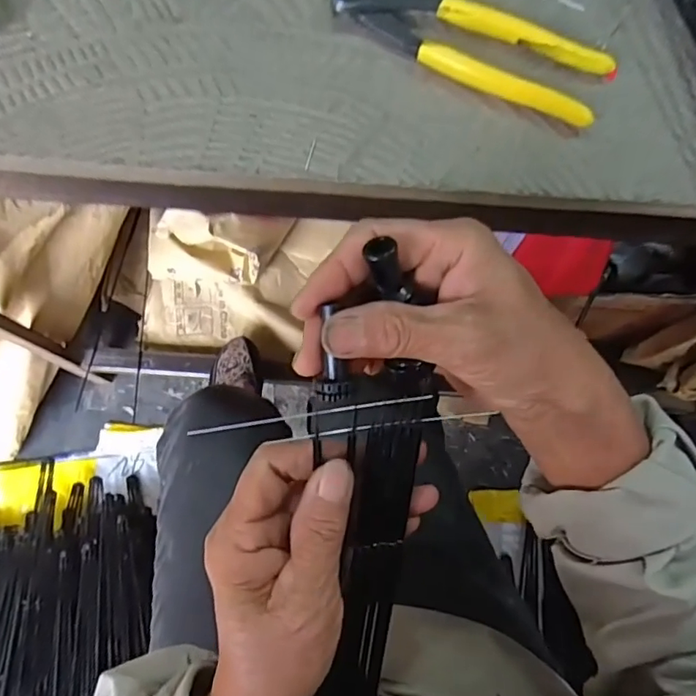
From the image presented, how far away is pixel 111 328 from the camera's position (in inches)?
44.98

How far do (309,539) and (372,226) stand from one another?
0.402 feet

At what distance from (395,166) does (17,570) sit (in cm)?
96.0

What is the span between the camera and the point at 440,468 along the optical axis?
1.441 ft

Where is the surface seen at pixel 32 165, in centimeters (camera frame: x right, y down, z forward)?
(-17.5, -10.1, 31.1)

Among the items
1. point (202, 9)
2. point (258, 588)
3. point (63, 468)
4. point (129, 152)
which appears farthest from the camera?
point (63, 468)

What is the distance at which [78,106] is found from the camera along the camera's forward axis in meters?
0.32

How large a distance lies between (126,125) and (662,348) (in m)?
0.96

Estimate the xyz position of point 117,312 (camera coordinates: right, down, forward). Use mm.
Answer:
(-479, -73, 1146)

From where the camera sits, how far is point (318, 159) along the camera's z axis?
311mm

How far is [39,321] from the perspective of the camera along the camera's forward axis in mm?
889

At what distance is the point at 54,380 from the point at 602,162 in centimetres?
102.7

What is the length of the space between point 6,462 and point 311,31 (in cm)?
103.5

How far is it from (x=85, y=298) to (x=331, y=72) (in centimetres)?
73.6

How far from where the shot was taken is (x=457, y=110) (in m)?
0.32

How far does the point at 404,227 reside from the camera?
0.692ft

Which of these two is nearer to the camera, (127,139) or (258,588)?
(258,588)

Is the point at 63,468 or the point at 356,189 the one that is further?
the point at 63,468

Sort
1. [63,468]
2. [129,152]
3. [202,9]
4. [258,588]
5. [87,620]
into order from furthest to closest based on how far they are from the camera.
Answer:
[63,468] > [87,620] > [202,9] > [129,152] > [258,588]

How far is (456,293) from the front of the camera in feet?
0.70

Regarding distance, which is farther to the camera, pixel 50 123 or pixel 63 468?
pixel 63 468

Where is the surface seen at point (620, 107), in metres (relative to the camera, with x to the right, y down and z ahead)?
(0.160, -0.140, 0.325)

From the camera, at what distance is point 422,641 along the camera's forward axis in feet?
1.30
